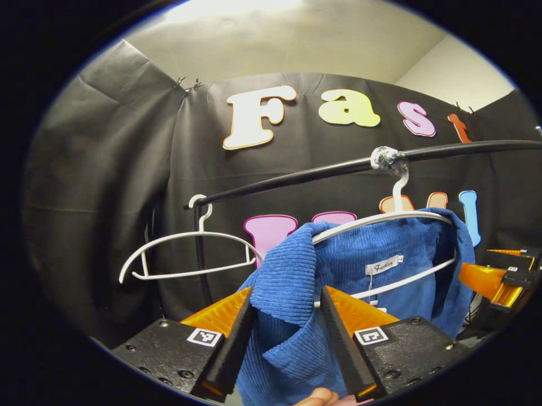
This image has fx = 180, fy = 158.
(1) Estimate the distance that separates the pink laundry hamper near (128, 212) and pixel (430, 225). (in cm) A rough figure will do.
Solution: Can't see any pink laundry hamper
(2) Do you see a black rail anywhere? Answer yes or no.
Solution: Yes
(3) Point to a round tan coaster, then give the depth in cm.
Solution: Not in view
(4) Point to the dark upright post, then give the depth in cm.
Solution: (201, 255), 36 centimetres
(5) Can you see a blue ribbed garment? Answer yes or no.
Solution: Yes
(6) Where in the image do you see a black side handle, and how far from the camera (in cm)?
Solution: Not in view
